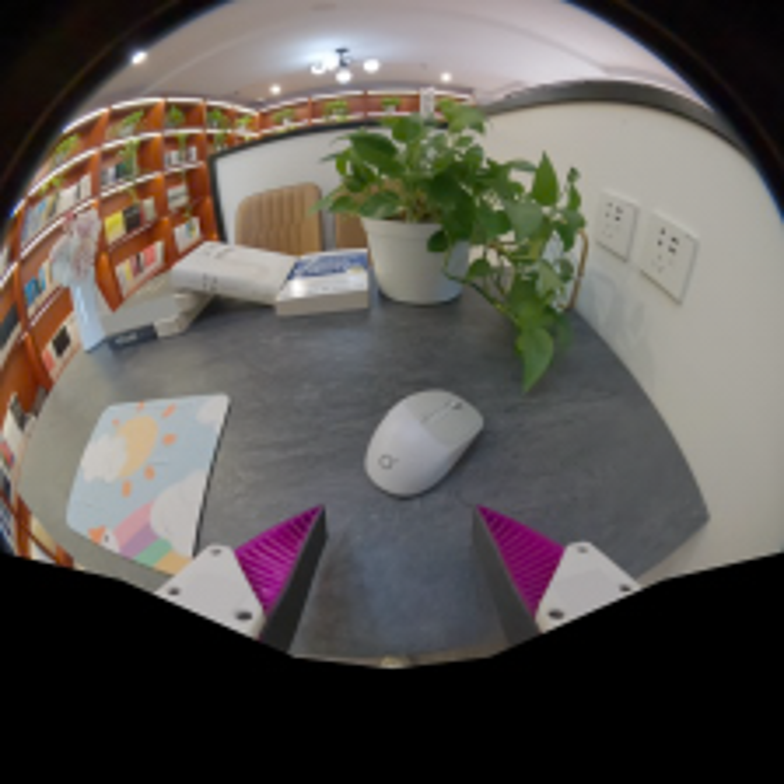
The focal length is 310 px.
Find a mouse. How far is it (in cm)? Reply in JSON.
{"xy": [421, 435], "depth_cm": 21.8}
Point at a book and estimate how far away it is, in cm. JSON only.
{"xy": [215, 267], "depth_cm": 41.5}
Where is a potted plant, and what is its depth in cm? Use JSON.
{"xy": [428, 194], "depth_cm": 26.6}
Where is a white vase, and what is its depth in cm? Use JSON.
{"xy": [404, 264], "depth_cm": 38.9}
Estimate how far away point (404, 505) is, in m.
0.217
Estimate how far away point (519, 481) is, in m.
0.226
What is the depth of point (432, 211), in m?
0.328
